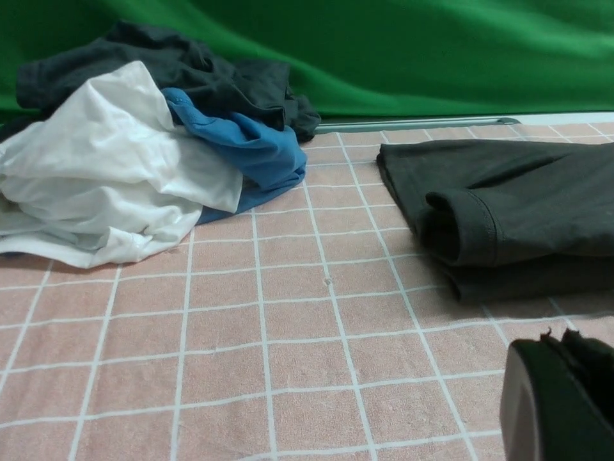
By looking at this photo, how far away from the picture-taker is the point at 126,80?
42.5 centimetres

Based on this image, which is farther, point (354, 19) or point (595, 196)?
point (354, 19)

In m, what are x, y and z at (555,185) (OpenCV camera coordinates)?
(0.197, -0.036, 0.450)

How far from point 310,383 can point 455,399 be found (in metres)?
0.079

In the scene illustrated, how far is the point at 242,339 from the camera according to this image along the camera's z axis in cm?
34.9

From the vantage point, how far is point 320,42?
60.9cm

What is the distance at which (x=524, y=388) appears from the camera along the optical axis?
3.94 inches

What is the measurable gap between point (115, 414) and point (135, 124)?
216mm

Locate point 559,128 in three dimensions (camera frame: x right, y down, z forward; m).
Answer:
(0.281, -0.114, 0.634)

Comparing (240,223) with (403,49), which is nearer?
(240,223)

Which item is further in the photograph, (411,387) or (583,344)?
(411,387)

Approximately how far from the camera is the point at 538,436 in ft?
0.282

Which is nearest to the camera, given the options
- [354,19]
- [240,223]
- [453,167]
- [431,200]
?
[431,200]

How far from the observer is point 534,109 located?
2.201 ft

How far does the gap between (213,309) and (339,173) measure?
21.6cm

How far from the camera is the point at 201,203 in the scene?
45.6cm

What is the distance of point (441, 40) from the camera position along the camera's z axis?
0.620m

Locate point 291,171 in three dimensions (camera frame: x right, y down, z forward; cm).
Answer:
(-1.3, -5.0, 49.4)

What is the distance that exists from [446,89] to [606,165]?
22.5 centimetres

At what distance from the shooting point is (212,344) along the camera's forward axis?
346mm

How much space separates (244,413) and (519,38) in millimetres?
518

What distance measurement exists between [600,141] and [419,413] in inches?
17.32

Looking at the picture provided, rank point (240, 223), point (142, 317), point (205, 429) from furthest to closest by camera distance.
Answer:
point (240, 223)
point (142, 317)
point (205, 429)
